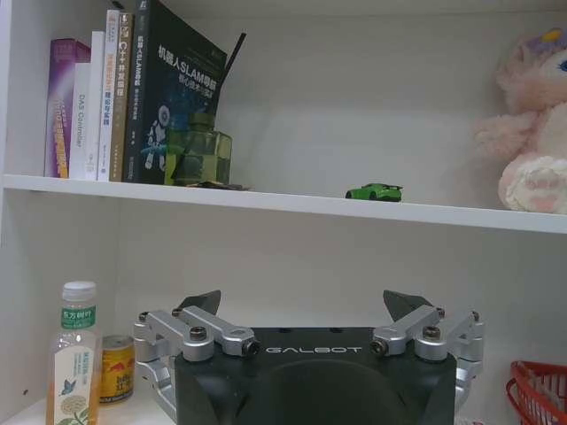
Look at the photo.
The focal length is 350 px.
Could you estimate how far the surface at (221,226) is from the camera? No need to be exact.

65 cm

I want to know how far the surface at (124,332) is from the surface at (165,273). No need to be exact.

15 cm

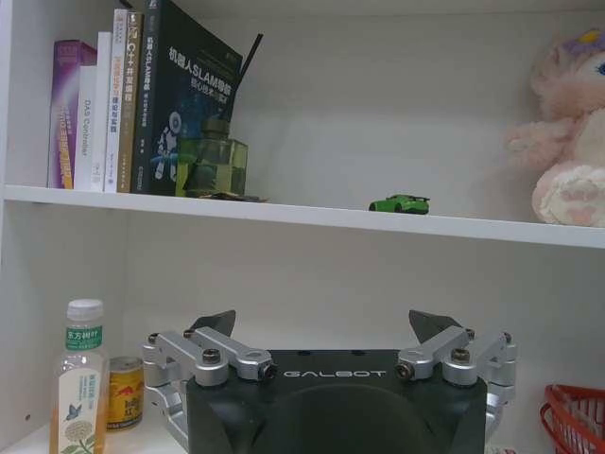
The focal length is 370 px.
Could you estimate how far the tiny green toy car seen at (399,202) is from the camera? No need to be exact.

42 cm

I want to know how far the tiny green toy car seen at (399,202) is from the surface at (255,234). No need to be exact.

29 cm

